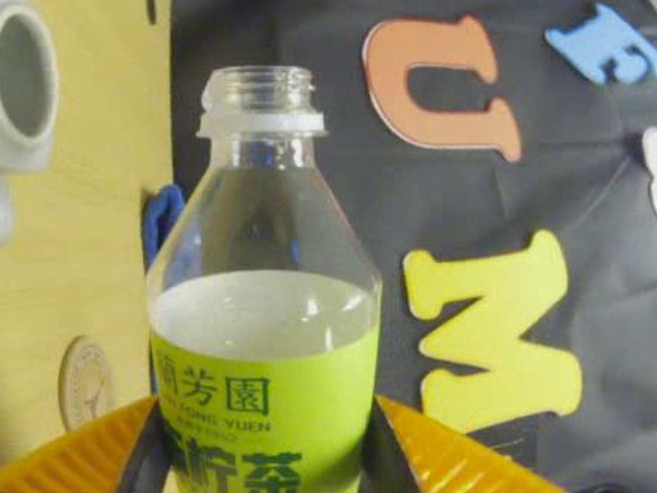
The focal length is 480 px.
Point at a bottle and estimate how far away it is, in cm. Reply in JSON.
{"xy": [263, 281], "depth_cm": 10.3}
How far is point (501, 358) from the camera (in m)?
0.664
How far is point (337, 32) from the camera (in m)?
0.848
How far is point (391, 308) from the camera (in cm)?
68.5
